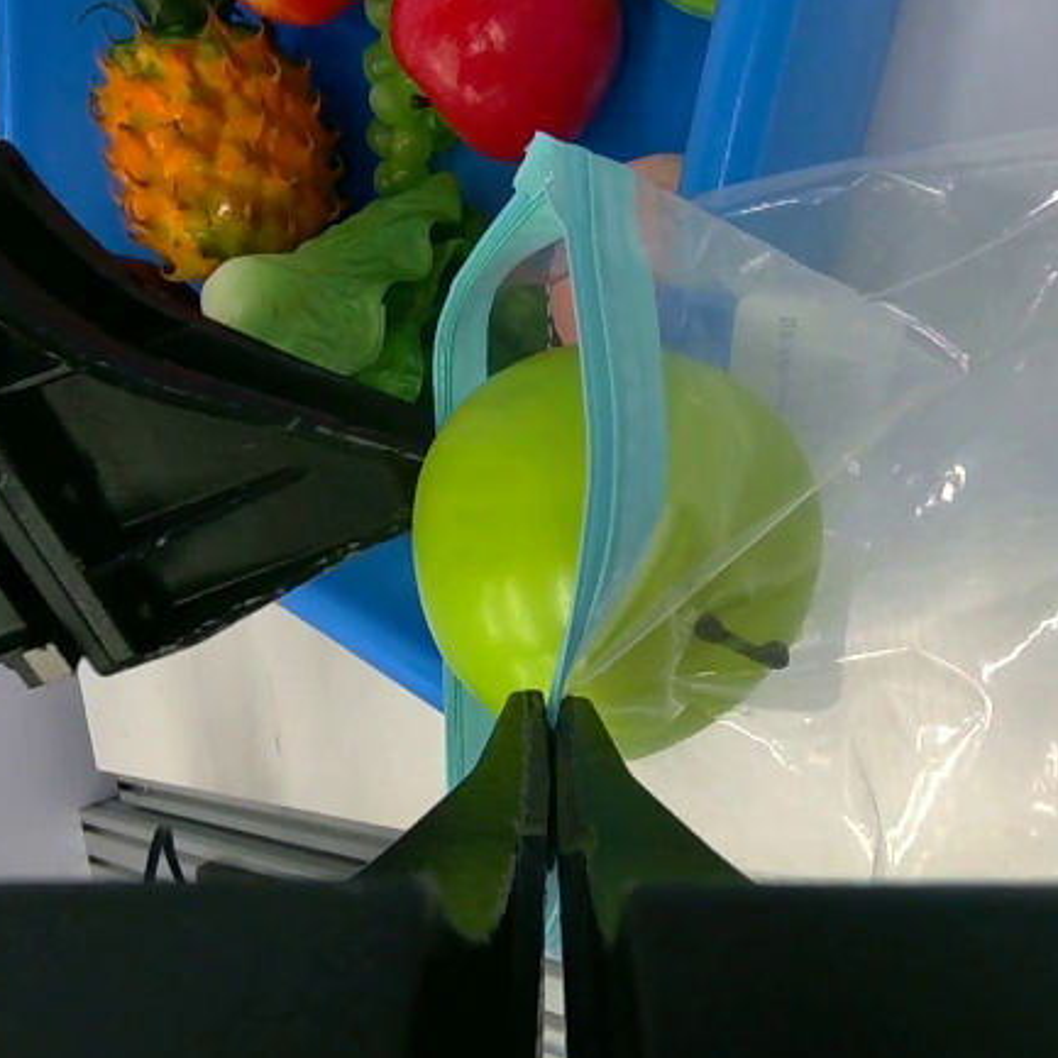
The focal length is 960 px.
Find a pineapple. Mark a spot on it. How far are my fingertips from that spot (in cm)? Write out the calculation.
Where the fingertips would meet: at (553, 716), depth ≈ 14.9 cm
Pineapple: at (221, 152), depth ≈ 39.6 cm
Forward = object depth - fingertip depth = 39.6 - 14.9 = 24.7 cm
Right of the fingertips ≈ -14.2 cm
Down from the fingertips ≈ -20.3 cm
Straight-line distance = sqrt(forward^2 + right^2 + down^2) = sqrt(24.7^2 + (-14.2)^2 + (-20.3)^2) = 35.0 cm
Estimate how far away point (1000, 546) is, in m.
0.294
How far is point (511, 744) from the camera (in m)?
0.118
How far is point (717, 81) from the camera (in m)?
0.207
